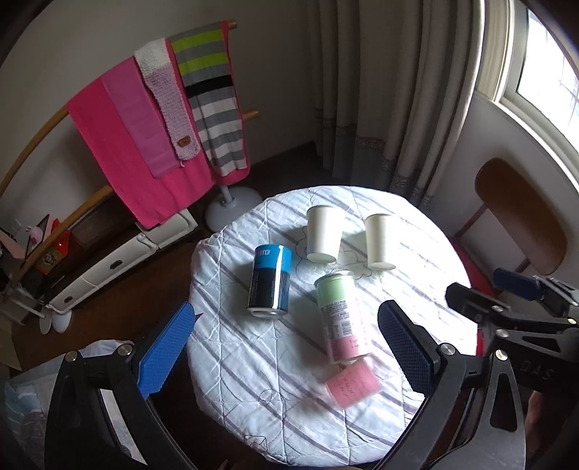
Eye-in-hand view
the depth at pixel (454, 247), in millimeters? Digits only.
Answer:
676
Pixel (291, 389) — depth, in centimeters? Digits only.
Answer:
29.0
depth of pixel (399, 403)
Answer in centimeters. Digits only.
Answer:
24.8
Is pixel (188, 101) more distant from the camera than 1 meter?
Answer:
No
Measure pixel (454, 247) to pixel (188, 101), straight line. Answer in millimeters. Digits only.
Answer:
1205
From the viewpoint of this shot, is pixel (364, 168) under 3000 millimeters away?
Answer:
Yes
